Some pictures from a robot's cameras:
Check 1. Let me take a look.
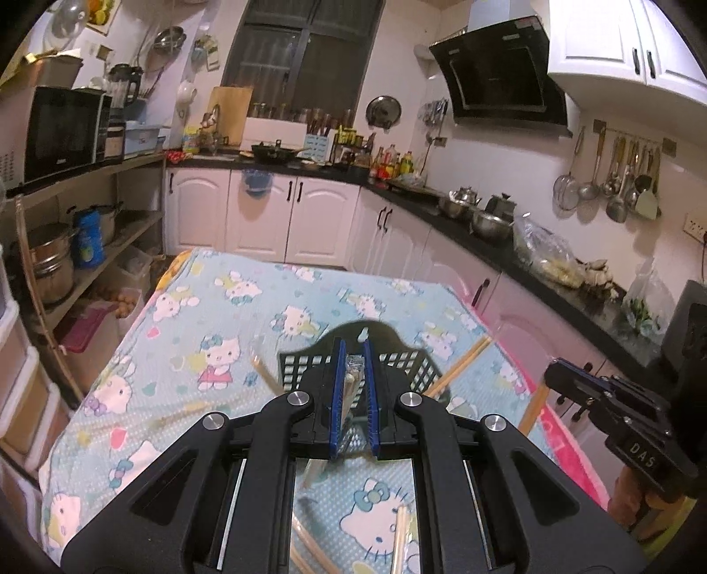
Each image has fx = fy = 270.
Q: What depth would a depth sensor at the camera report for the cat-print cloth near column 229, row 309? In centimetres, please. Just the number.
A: 48
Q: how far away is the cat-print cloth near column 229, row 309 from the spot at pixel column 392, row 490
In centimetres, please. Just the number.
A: 41
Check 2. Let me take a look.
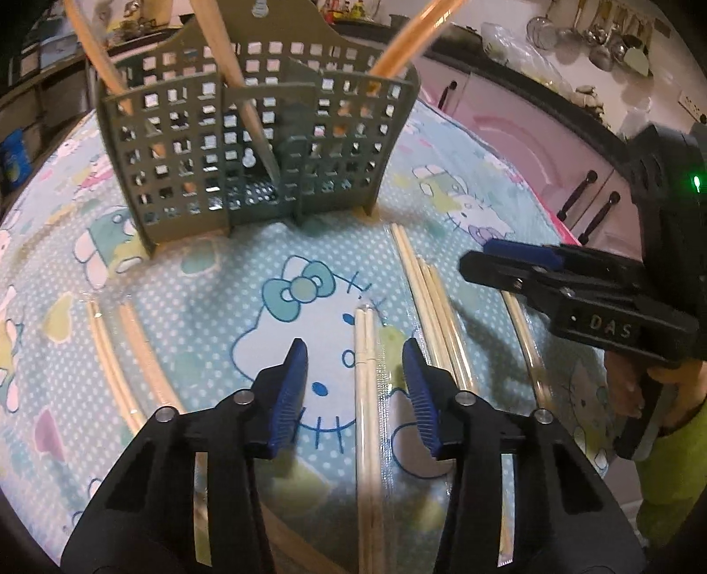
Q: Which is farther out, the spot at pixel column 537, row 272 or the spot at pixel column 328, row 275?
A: spot at pixel column 328, row 275
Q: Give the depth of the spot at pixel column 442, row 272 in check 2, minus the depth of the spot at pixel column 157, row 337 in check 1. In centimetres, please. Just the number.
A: -17
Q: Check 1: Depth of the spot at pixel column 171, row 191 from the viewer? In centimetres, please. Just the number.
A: 130
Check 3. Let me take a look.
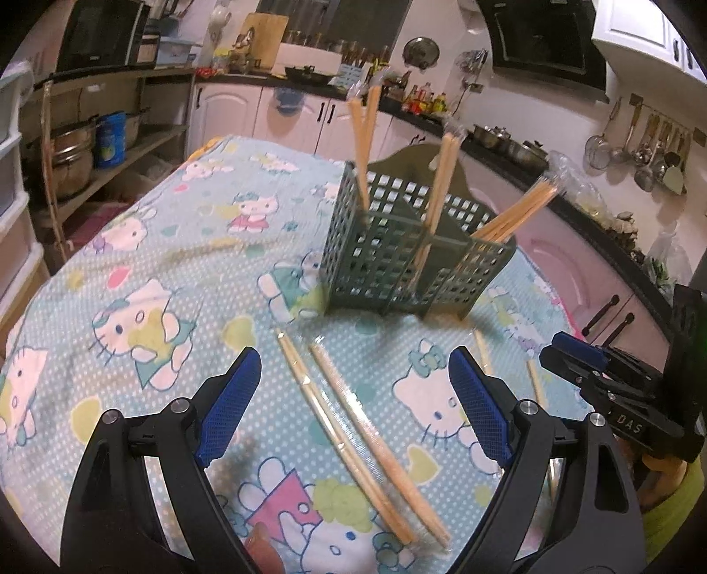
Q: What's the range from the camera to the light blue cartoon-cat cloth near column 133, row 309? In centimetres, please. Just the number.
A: 17
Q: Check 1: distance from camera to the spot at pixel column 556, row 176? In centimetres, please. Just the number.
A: 92
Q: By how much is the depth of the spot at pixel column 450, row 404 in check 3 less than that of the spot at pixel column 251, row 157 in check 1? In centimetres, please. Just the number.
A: 135
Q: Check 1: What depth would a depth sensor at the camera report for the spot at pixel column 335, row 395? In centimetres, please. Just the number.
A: 8
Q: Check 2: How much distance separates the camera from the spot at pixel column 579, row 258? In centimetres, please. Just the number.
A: 13
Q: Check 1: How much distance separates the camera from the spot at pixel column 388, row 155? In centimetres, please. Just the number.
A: 179
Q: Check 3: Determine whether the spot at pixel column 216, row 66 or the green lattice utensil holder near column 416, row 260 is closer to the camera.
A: green lattice utensil holder near column 416, row 260
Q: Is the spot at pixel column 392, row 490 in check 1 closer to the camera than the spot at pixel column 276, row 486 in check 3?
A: No
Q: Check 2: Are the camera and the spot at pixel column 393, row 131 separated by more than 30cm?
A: No
